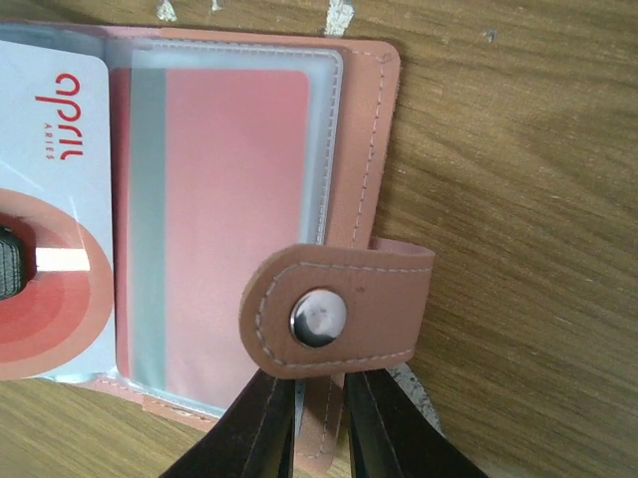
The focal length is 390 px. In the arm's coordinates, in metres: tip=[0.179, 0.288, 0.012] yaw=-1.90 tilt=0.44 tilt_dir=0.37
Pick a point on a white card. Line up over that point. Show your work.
White card: at (60, 199)
Going straight down, the gripper lands at: (322, 374)
Gap right in the image ≈ -0.063 m
Gap up in the image ≈ 0.043 m
Image right, in the arm's axes = (cos(yaw), sin(yaw)) = (cos(-1.90), sin(-1.90)) = (-0.323, -0.946)
Image up, in the arm's axes = (-sin(yaw), cos(yaw)) = (0.946, -0.323)
Move = gap right × image right + gap up × image up = -0.063 × (-0.323, -0.946) + 0.043 × (0.946, -0.323) = (0.061, 0.046) m
New position = tip + move = (0.179, 0.288) + (0.061, 0.046) = (0.240, 0.334) m
Distance to move = √(0.061² + 0.046²) = 0.076 m
Lined up to begin with (within 0.02 m)? 0.076 ≥ 0.02, so no
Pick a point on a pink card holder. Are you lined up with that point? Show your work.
Pink card holder: at (364, 128)
Going straight down, the gripper lands at: (322, 374)
Gap right in the image ≈ 0.011 m
Gap up in the image ≈ 0.058 m
Image right, in the arm's axes = (cos(yaw), sin(yaw)) = (cos(-1.90), sin(-1.90)) = (-0.323, -0.946)
Image up, in the arm's axes = (-sin(yaw), cos(yaw)) = (0.946, -0.323)
Move = gap right × image right + gap up × image up = 0.011 × (-0.323, -0.946) + 0.058 × (0.946, -0.323) = (0.051, -0.029) m
New position = tip + move = (0.179, 0.288) + (0.051, -0.029) = (0.230, 0.259) m
Distance to move = √(0.051² + (-0.029)²) = 0.059 m
Lined up (within 0.02 m)? 0.059 ≥ 0.02, so no
